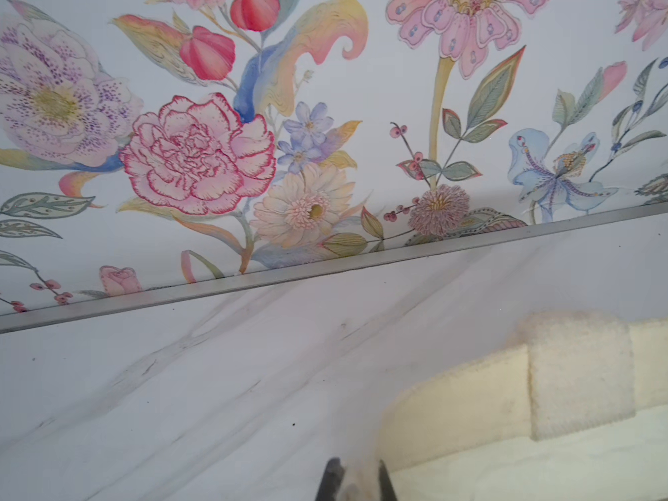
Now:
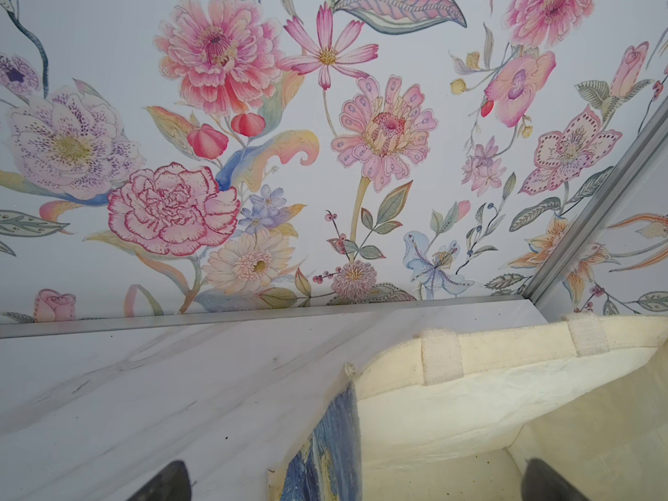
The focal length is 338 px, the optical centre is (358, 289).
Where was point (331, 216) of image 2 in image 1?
[399, 129]
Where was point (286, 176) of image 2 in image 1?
[327, 83]
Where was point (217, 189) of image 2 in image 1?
[240, 121]
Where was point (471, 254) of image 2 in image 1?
[619, 148]
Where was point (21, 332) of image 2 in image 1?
[100, 308]
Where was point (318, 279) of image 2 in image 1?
[391, 216]
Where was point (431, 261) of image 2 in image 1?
[551, 169]
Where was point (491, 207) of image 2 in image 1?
[666, 64]
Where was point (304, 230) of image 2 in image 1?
[364, 157]
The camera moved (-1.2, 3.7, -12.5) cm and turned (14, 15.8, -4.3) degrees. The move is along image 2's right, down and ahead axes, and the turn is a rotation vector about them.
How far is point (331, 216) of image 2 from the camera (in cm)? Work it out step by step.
Same point in image 1: (399, 129)
Lens distortion: small, but non-square pixels can throw off triangulation
Depth ≈ 51.8 cm
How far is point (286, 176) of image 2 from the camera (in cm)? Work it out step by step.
Same point in image 1: (327, 83)
Lens distortion: small, but non-square pixels can throw off triangulation
Depth ≈ 45.3 cm
